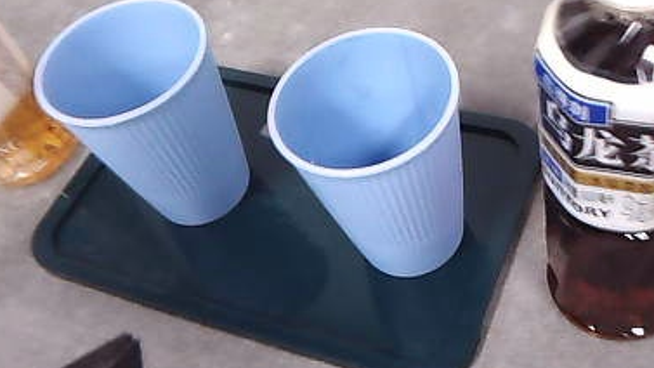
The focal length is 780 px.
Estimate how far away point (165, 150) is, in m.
0.374
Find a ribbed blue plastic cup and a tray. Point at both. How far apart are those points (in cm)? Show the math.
Ribbed blue plastic cup: pixel (129, 77), depth ≈ 40.9 cm
Tray: pixel (273, 275), depth ≈ 40.9 cm
Gap across the image ≈ 12.8 cm
Depth gap = 40.9 − 40.9 = 0.0 cm
Total distance = √(gap across the image² + depth gap²) = √(12.8² + 0.0²) = 12.8 cm
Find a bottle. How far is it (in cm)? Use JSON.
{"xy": [634, 49], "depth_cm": 22.6}
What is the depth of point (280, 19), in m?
0.531
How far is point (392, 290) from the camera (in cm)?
39.1
